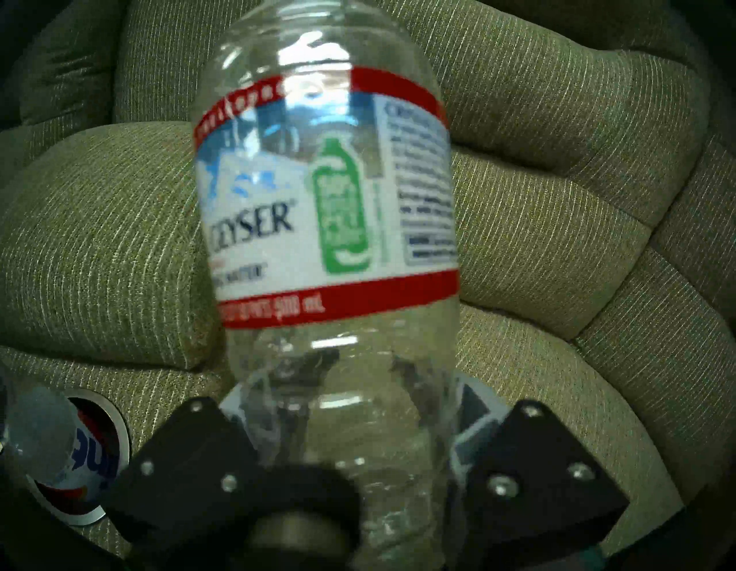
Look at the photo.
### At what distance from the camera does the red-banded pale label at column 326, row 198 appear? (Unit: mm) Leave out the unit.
62

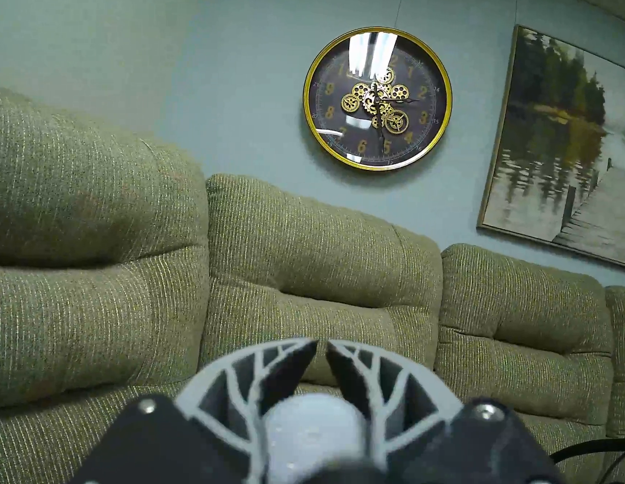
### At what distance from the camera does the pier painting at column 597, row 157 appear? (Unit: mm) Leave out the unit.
1356

